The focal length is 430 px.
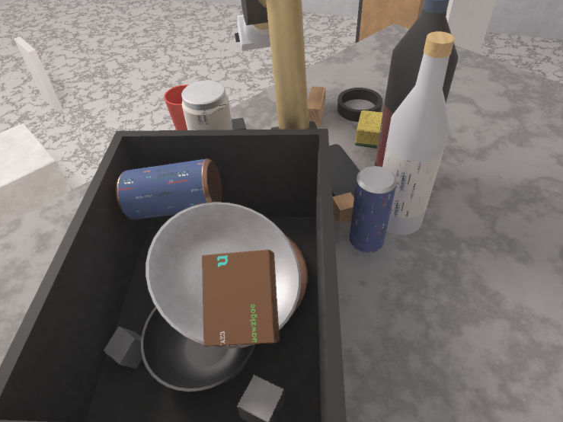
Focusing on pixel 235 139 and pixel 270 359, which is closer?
pixel 270 359

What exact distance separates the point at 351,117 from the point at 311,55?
6.393ft

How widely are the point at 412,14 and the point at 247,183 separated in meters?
1.409

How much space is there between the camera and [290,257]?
53.7 cm

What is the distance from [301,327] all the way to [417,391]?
0.159 m

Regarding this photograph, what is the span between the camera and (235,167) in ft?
2.099

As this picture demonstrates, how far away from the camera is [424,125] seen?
0.541 meters

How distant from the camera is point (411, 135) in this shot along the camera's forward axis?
21.71 inches

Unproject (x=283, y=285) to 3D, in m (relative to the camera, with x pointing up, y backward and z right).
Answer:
(-0.090, -0.530, 0.003)

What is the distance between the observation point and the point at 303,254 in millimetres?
661

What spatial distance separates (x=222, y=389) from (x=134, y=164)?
0.341 meters

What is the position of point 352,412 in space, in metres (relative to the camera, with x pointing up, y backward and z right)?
(-0.233, -0.507, 0.082)

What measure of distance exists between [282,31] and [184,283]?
13.69 inches

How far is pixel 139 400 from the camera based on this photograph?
52.0cm

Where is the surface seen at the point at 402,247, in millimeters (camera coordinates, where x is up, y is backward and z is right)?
(-55, -668, 185)

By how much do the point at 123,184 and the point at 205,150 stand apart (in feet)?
0.422

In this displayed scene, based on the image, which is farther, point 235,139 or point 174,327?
point 235,139

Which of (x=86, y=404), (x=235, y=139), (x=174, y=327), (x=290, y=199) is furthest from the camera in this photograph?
(x=290, y=199)

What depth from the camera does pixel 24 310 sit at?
613 mm

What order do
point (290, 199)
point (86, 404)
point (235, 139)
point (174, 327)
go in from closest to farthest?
point (174, 327) → point (86, 404) → point (235, 139) → point (290, 199)

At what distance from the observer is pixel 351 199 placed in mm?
696

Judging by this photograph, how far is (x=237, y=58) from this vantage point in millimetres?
2696
